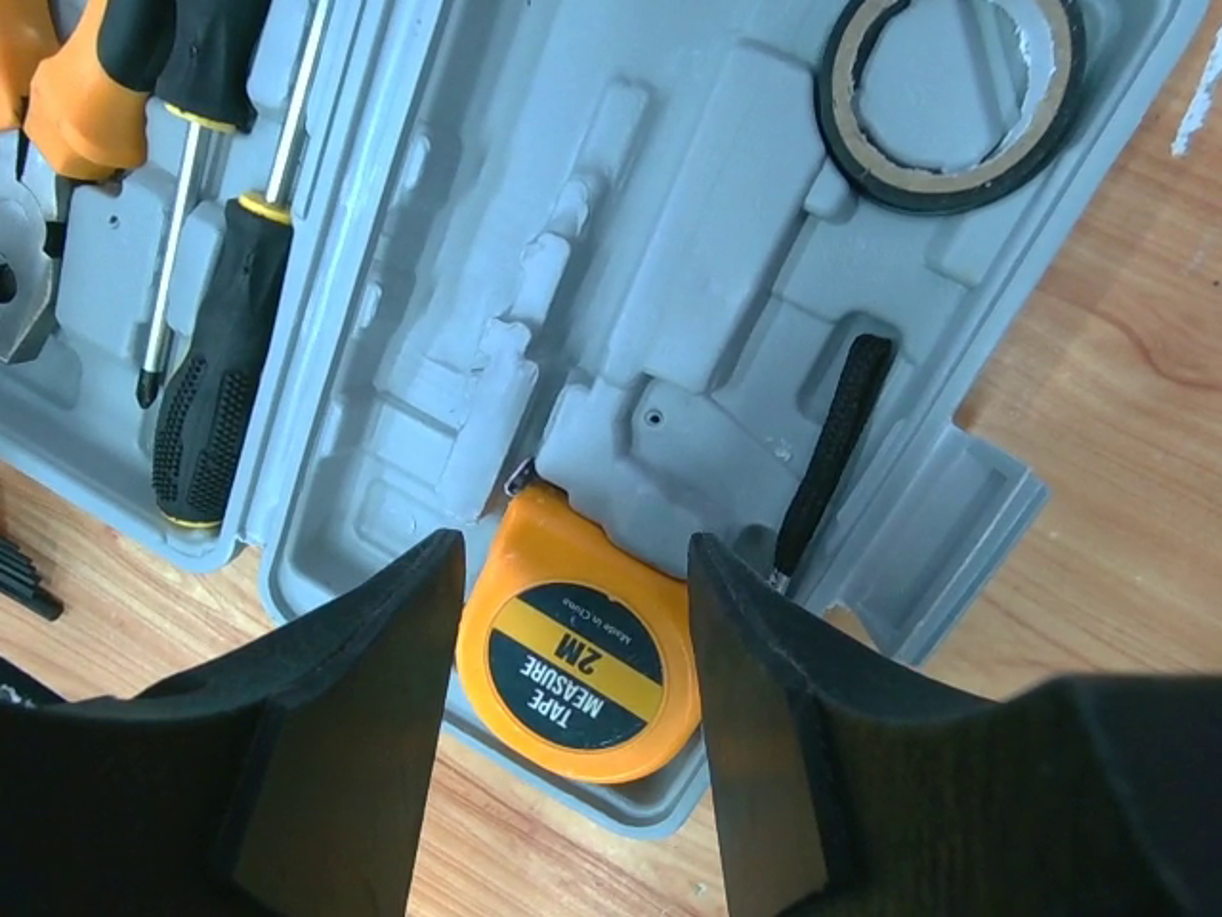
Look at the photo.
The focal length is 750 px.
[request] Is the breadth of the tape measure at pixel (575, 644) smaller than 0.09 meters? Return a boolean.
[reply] true
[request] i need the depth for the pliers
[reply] 0.18 meters
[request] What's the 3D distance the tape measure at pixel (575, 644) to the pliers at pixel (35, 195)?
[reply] 0.17 meters
